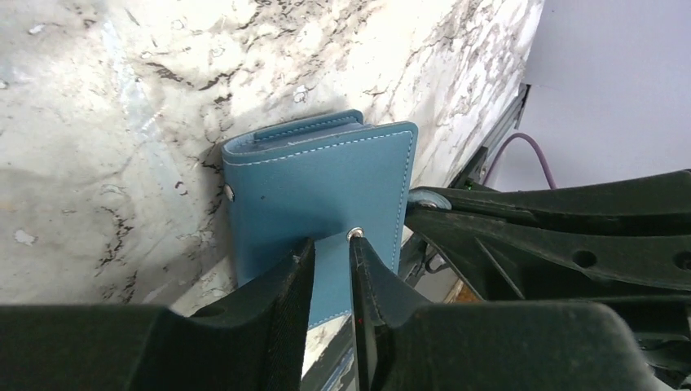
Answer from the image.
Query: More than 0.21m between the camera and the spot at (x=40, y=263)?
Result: No
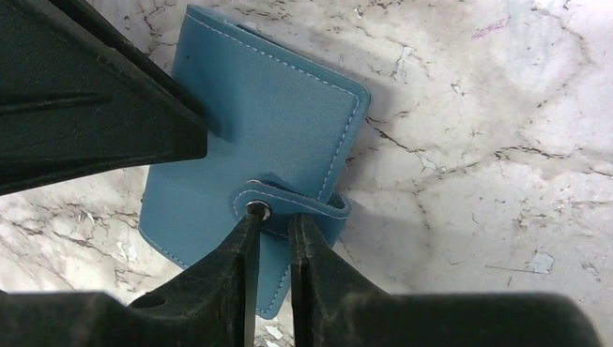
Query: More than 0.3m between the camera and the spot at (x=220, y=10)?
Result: No
